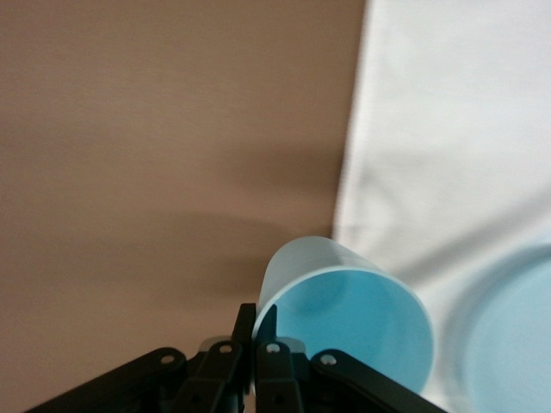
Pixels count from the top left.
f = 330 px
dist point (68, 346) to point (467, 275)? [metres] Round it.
It comes to 0.32 m.
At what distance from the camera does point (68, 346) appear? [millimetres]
About 259 mm.
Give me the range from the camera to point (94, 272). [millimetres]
247 mm.
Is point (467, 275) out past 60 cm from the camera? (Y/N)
N
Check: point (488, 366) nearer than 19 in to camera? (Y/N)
Y
